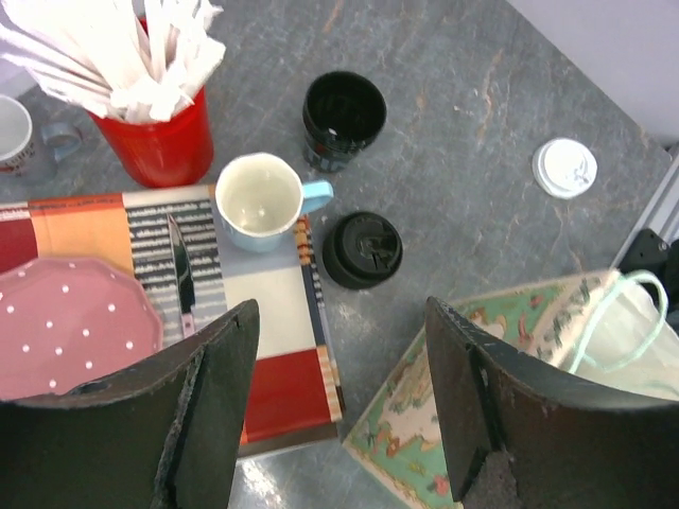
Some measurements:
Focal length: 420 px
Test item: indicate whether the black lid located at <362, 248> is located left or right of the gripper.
Right.
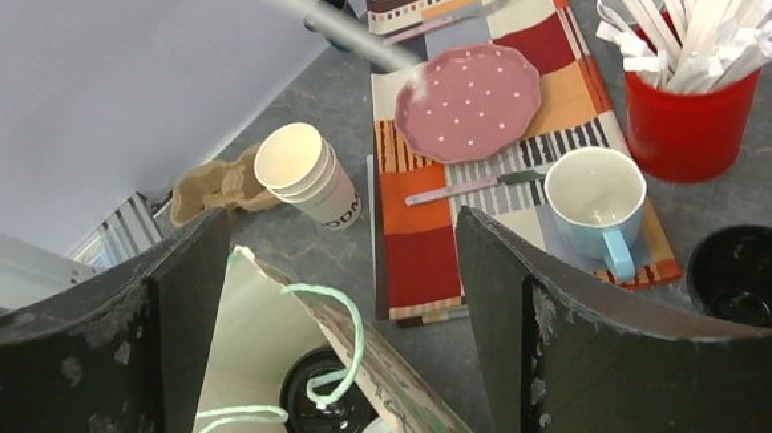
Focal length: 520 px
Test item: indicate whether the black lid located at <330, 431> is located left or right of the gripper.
Left.
